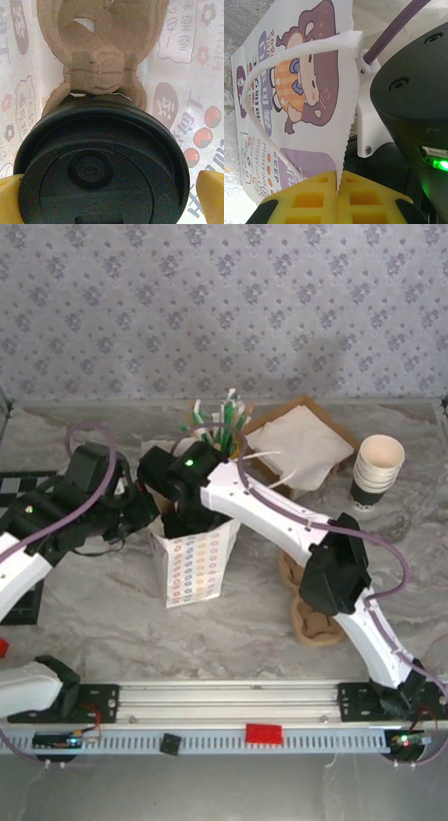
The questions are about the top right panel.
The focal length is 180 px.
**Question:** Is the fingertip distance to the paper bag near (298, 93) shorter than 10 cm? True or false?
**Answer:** true

